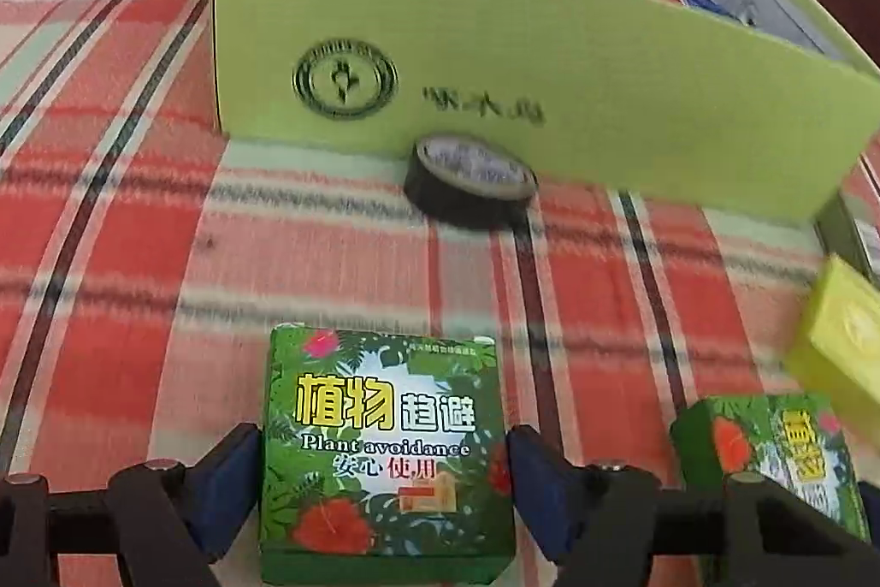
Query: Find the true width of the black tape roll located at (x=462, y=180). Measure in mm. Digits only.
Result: 43
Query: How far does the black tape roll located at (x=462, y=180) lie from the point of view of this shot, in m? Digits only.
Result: 0.211
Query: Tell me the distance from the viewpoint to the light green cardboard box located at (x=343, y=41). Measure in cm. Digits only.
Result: 19.9
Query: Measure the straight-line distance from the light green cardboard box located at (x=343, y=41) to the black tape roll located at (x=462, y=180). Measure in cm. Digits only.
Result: 6.1
